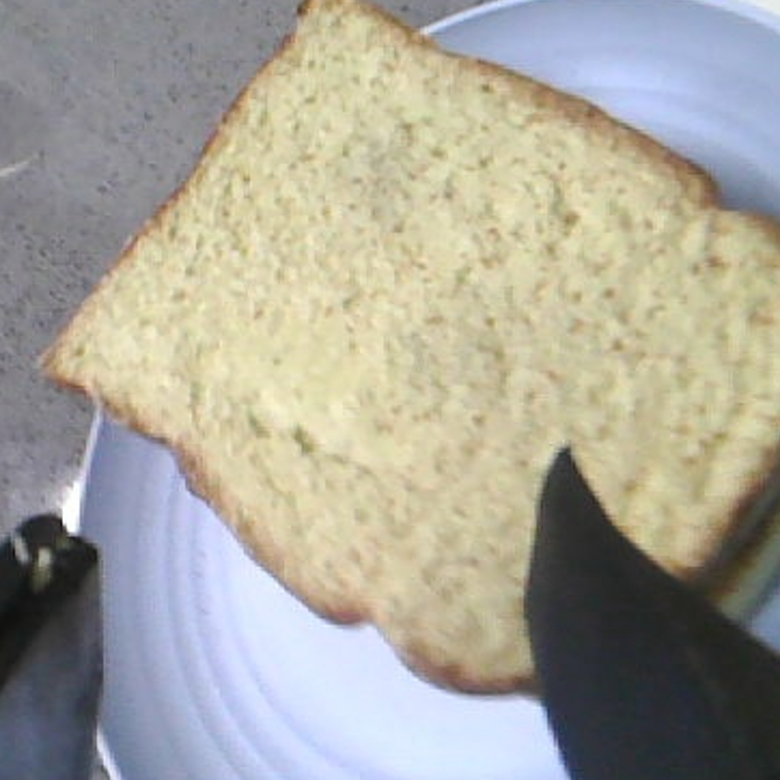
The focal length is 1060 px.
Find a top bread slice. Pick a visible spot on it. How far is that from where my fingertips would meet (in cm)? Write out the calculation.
Where the fingertips would meet: at (311, 585), depth ≈ 11.7 cm
Top bread slice: at (423, 274), depth ≈ 21.8 cm
Forward = object depth - fingertip depth = 21.8 - 11.7 = 10.1 cm
Right of the fingertips ≈ 2.6 cm
Down from the fingertips ≈ -3.6 cm
Total distance = sqrt(forward^2 + right^2 + down^2) = sqrt(10.1^2 + 2.6^2 + (-3.6)^2) = 11.0 cm
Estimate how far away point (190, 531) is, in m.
0.301
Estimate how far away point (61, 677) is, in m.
0.100
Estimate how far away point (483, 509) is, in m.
0.187
